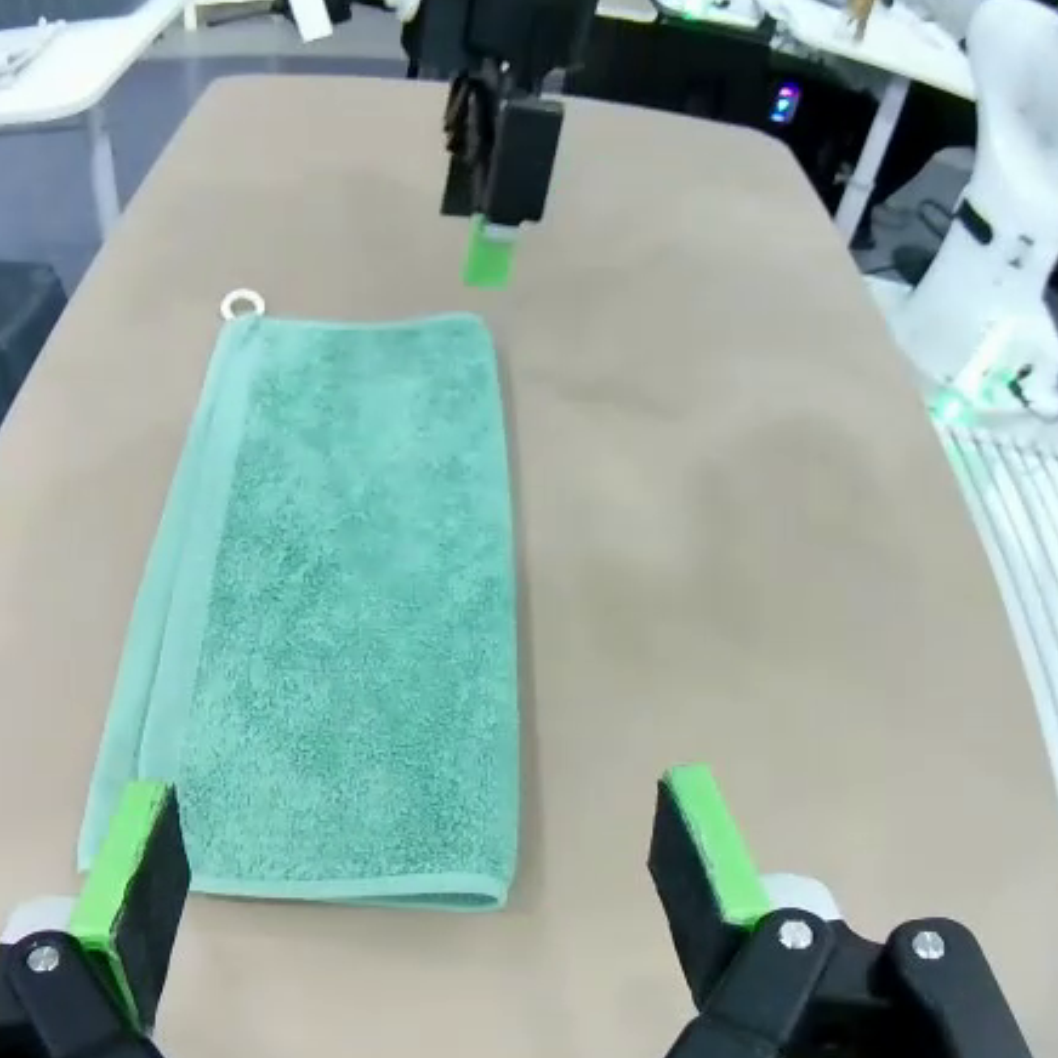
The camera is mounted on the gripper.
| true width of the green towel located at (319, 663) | 18.0 cm |
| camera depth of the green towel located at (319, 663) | 39.3 cm |
